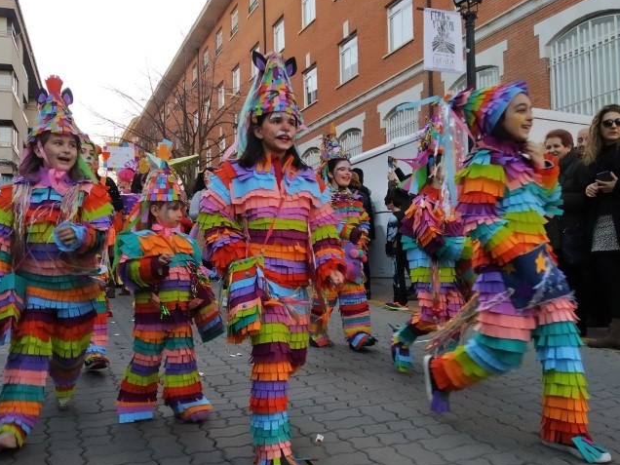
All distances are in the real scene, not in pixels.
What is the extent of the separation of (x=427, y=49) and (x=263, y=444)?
792 cm

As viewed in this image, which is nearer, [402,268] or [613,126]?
[613,126]

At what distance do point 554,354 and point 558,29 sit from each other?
33.6 ft

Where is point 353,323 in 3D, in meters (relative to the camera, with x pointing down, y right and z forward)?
(0.93, 0.44, 6.16)

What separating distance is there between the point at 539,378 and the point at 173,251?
3039 mm

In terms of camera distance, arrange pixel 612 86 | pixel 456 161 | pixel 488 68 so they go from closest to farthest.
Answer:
1. pixel 456 161
2. pixel 612 86
3. pixel 488 68

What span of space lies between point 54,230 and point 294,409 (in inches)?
77.4

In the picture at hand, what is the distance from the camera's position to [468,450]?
328 cm

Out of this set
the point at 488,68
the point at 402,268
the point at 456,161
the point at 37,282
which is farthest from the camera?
the point at 488,68

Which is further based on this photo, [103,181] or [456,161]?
[103,181]

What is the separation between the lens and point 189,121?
17316mm

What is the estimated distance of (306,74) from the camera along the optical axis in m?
22.7

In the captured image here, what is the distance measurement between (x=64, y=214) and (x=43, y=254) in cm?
27

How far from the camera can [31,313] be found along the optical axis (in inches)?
138

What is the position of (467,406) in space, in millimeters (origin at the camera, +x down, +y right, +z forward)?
(1183, 1072, 4120)

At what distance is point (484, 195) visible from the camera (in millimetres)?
3289

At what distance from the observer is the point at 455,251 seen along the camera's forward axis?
4675 mm

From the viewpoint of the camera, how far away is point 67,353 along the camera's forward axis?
145 inches

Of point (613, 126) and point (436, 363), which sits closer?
point (436, 363)

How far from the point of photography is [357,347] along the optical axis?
20.1 feet

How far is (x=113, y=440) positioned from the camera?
351cm

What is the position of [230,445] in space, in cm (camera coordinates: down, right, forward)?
(121, -45, 341)

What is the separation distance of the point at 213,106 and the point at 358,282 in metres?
15.8
